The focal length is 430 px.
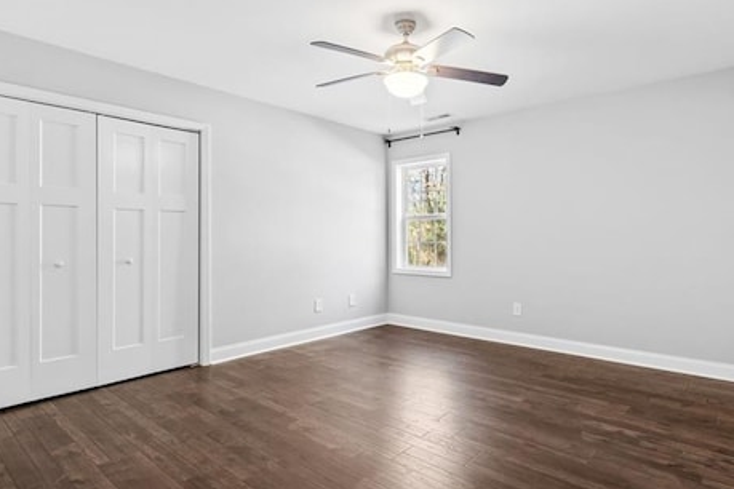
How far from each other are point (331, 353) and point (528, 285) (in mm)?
2170

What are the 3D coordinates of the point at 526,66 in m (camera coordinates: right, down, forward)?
(1.29, -1.43, 3.38)

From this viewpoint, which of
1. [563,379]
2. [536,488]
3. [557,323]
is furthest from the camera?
[557,323]

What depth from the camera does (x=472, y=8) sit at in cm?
254

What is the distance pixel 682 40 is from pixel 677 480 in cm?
277

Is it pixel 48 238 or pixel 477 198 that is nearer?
pixel 48 238

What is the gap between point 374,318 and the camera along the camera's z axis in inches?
224

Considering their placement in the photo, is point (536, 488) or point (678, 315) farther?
point (678, 315)

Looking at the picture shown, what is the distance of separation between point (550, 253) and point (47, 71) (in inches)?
176

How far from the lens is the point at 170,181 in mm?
3880

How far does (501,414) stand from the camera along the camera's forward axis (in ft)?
8.93

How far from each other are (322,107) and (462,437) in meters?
3.49

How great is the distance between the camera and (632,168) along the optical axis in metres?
3.77

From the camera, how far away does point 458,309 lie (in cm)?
510

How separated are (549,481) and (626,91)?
137 inches

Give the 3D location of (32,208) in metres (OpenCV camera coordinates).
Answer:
(-2.28, -0.25, 3.18)

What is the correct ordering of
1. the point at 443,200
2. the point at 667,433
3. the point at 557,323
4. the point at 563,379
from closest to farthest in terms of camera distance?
the point at 667,433 < the point at 563,379 < the point at 557,323 < the point at 443,200

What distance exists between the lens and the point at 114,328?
3.57m

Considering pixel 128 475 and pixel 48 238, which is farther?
pixel 48 238

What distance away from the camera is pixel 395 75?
8.63 ft

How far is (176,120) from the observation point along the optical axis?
3.86 meters

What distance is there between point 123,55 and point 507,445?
12.4 ft

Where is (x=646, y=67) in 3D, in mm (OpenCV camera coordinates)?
(2258, -1420, 3309)
